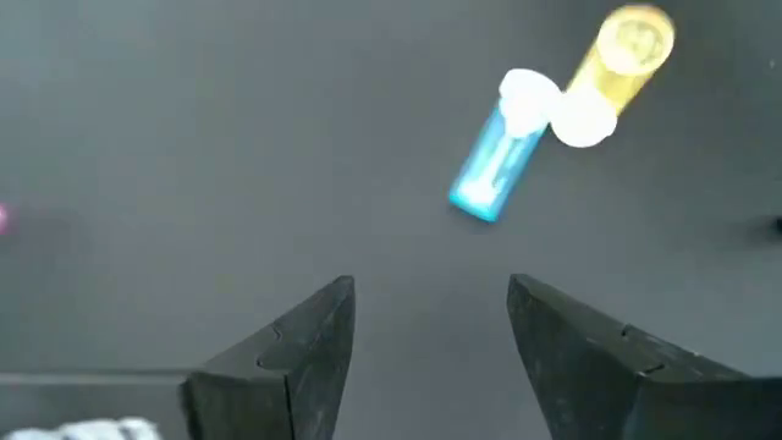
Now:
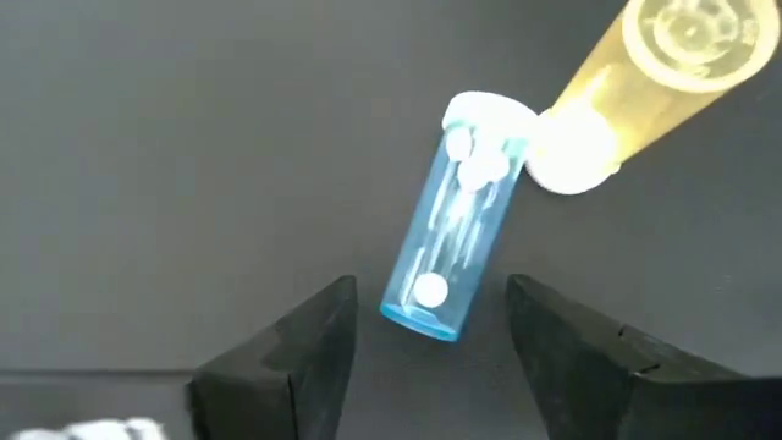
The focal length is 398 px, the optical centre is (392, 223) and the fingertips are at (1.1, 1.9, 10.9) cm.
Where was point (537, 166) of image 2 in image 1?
[558, 127]
